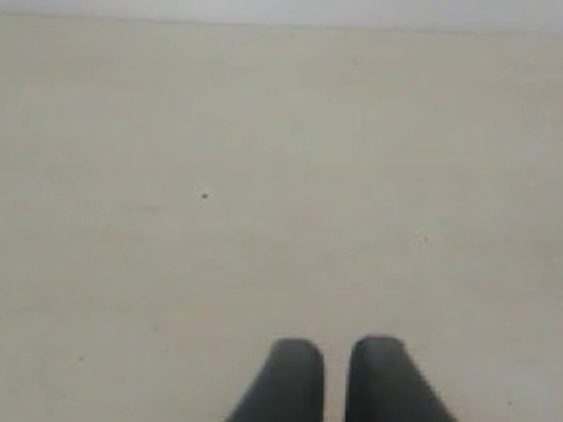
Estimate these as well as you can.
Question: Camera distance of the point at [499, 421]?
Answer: 14.9 inches.

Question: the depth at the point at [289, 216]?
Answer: 19.3 inches.

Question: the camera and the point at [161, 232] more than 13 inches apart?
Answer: Yes.

